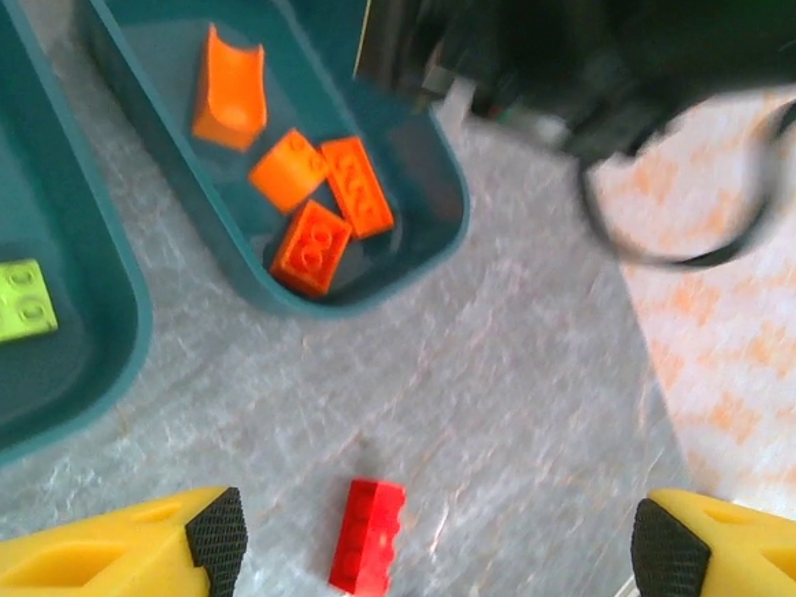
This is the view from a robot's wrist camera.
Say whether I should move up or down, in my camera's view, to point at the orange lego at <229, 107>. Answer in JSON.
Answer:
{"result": "up"}
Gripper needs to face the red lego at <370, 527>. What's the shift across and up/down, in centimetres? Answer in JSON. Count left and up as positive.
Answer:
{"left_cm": 3.9, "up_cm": -17.3}
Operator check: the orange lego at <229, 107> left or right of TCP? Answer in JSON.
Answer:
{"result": "left"}
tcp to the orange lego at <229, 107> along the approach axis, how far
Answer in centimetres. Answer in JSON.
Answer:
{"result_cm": 25.0}
